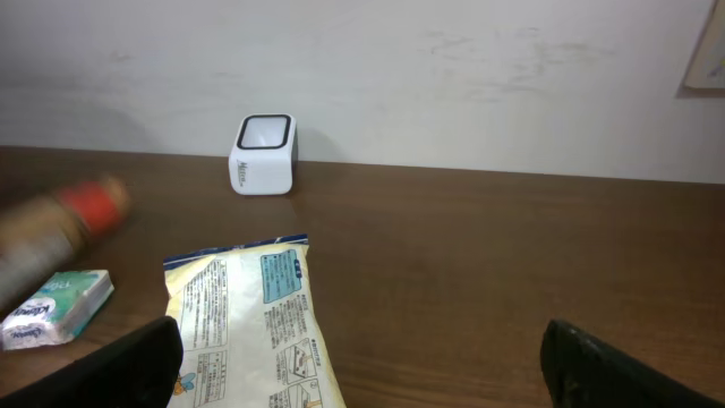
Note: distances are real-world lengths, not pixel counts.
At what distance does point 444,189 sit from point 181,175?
1.410ft

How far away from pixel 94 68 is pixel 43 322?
54.1 cm

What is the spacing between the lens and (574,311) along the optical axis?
1.089ft

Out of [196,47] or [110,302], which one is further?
[196,47]

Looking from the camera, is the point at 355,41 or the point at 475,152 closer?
the point at 355,41

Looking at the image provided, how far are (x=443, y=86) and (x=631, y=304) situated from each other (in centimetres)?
36.9

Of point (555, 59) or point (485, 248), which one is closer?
point (485, 248)

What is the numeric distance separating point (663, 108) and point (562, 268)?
327 millimetres

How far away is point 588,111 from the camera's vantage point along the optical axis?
1.763ft

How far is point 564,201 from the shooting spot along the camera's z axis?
0.514 meters

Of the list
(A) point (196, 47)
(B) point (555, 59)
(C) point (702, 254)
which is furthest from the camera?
(A) point (196, 47)

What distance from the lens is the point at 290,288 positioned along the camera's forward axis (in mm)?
307

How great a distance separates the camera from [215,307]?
30.1 centimetres

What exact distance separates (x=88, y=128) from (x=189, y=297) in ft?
1.969

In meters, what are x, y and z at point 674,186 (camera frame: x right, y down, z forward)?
(0.475, -0.024, 0.548)

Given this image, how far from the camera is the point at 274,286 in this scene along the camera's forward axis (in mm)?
313

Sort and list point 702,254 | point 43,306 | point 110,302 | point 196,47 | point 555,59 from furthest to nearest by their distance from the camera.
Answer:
1. point 196,47
2. point 555,59
3. point 702,254
4. point 110,302
5. point 43,306

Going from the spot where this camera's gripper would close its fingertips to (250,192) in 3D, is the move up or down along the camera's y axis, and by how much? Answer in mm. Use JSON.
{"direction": "up", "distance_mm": 50}

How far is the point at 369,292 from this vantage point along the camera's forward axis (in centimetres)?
35.9

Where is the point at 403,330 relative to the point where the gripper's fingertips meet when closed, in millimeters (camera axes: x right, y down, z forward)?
(39, 75, 222)

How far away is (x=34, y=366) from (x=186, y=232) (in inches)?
7.73

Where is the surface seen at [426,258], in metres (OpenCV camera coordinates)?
(0.074, 0.062, 0.405)

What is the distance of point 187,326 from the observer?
28.7cm

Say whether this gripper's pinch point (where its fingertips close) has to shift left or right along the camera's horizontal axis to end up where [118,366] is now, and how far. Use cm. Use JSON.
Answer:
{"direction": "left", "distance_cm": 4.7}

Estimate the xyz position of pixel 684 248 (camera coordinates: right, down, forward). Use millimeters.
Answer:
(369, 52, 412)

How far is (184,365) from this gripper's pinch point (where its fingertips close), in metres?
0.224

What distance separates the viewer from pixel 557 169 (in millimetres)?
586
